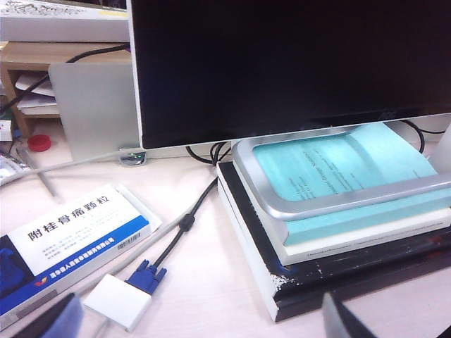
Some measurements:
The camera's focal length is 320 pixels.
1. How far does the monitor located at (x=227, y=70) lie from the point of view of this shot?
In camera coordinates, the monitor located at (x=227, y=70) has a depth of 25.3 cm.
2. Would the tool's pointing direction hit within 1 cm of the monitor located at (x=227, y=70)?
No
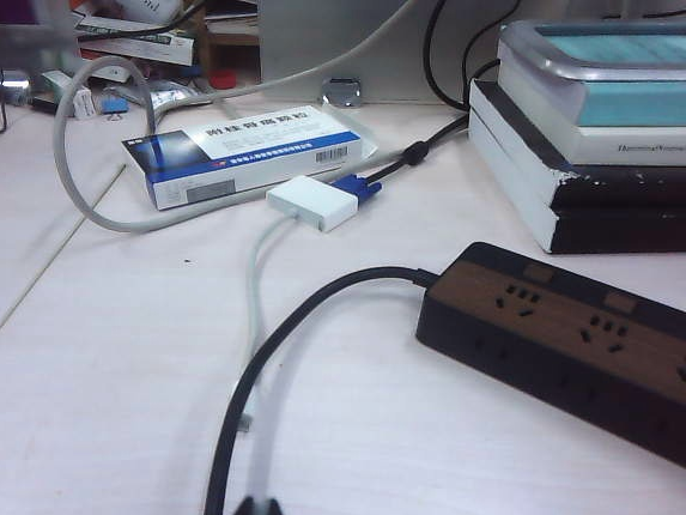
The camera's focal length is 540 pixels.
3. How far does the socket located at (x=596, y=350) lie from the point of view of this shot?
In camera coordinates, the socket located at (x=596, y=350) has a depth of 25.4 cm.
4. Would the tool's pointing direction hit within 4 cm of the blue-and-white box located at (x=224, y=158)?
No
